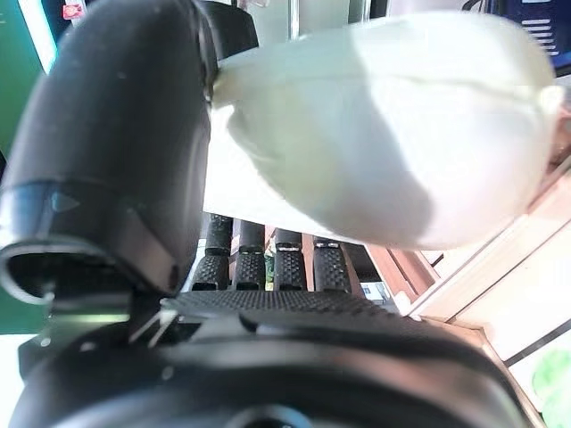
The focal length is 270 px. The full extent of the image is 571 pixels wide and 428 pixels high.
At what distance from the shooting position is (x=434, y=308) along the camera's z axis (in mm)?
371

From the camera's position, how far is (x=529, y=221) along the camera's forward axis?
0.31m

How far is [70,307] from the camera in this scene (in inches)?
1.96

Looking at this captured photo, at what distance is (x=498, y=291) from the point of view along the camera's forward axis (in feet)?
1.21

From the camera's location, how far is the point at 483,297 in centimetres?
37.3

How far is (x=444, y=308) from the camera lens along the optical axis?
0.38 meters
